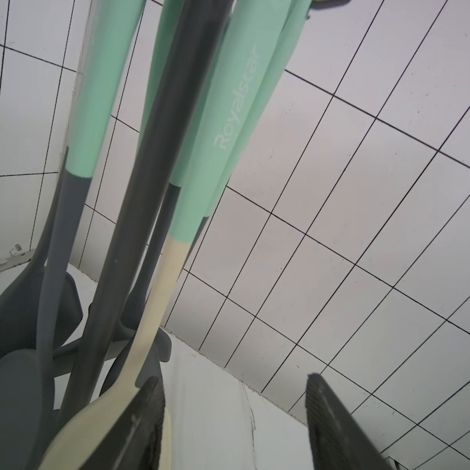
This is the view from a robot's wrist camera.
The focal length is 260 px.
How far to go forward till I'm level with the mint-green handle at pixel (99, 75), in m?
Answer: 0.047 metres.
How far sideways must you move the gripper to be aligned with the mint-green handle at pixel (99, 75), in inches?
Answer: Roughly 1.9 inches to the left.
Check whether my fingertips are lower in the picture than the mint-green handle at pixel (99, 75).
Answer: Yes.
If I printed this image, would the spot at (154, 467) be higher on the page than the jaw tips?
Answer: No.
